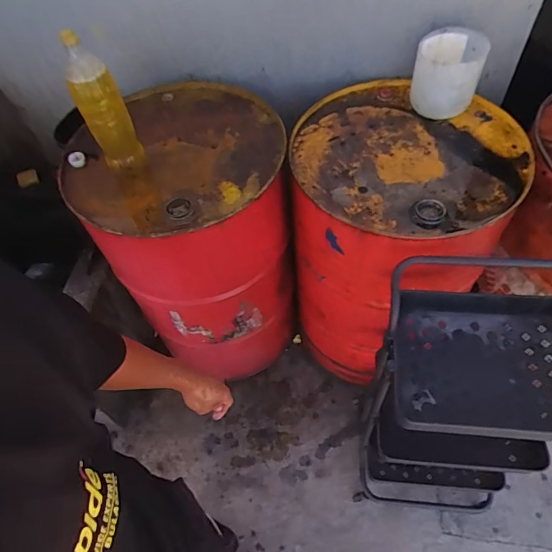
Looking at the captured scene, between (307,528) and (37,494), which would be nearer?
(37,494)

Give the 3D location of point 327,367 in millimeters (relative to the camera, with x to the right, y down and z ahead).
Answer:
(183, 327, 1532)

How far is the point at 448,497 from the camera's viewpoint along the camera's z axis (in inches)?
51.16

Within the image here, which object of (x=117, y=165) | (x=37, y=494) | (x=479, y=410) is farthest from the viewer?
(x=117, y=165)

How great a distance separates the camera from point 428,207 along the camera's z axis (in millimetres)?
908

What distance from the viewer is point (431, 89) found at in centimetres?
101.6

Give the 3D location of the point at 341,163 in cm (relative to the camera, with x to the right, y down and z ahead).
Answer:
(15.3, -26.6, 100.7)

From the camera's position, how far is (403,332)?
95.0cm

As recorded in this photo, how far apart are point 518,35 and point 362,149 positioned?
50.4 cm

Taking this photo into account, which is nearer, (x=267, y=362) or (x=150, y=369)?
(x=150, y=369)

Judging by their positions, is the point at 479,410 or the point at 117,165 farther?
the point at 117,165

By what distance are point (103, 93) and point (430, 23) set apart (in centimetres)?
94.9

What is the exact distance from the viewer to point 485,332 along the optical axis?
926mm

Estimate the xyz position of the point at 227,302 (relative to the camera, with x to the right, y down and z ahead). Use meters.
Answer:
(-0.132, 0.072, 1.169)

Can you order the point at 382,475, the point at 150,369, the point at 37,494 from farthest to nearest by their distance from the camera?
1. the point at 382,475
2. the point at 150,369
3. the point at 37,494

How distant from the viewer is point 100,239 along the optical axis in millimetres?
1001

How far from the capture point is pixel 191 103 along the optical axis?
3.770ft

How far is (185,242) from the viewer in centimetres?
94.8

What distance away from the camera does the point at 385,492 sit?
4.326 ft

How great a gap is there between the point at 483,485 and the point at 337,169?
96.6cm

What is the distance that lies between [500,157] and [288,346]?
3.163 feet

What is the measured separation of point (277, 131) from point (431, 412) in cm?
75.2

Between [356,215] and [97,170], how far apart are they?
65.4cm
